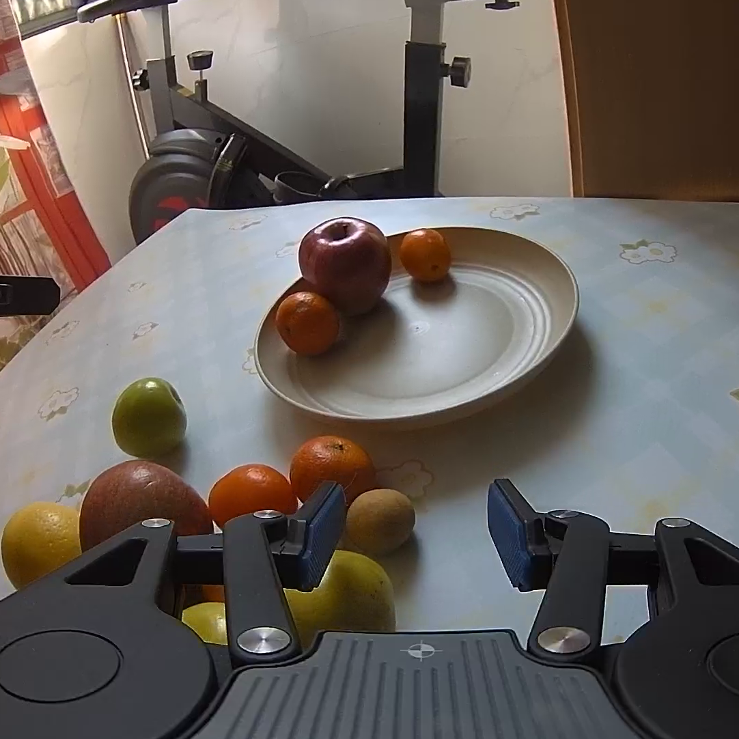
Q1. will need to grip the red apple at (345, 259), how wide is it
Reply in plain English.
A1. About 0.063 metres across.

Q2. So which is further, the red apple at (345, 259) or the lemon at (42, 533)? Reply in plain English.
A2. The farther one is the red apple.

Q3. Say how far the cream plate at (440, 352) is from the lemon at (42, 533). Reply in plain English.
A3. Close to 0.237 metres.

